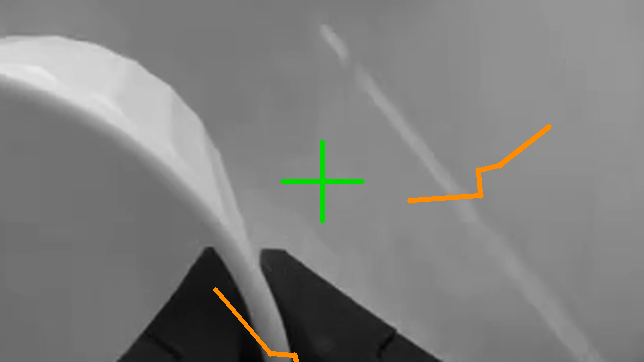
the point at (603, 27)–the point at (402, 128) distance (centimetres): 10
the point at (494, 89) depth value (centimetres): 32
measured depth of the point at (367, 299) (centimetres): 33
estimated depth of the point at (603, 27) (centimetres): 32
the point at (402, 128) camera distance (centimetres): 31
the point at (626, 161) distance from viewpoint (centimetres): 34
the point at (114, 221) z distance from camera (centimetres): 11
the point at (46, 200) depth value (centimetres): 11
